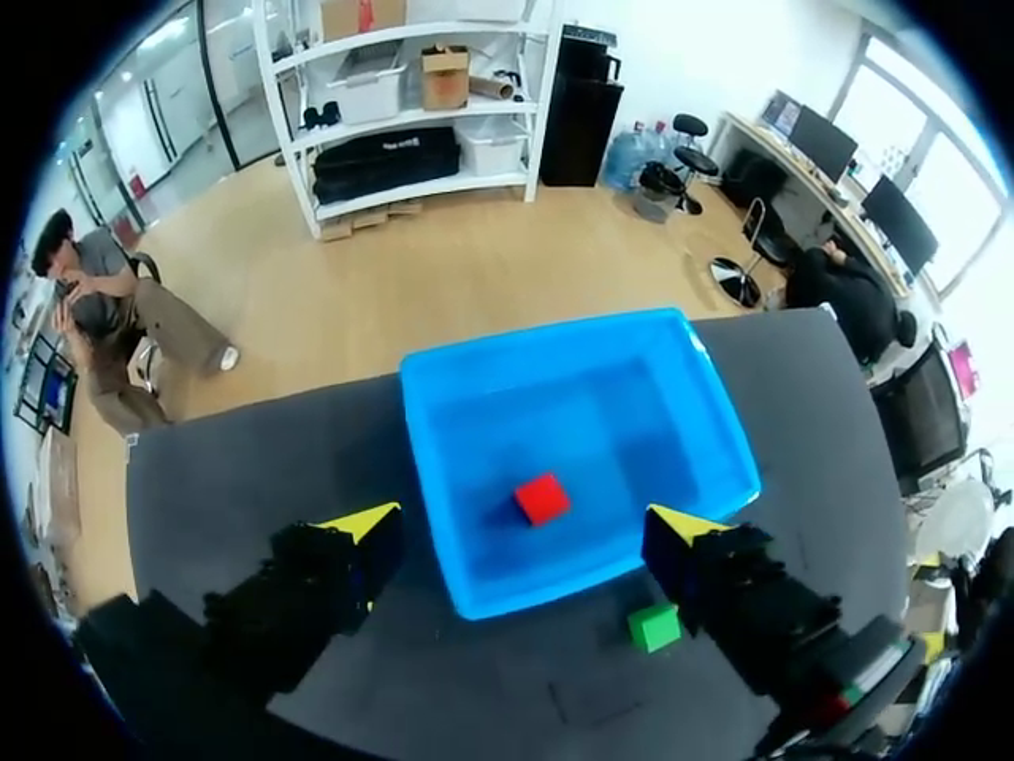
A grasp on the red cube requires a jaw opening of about 3.1 cm.
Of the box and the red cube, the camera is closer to the red cube.
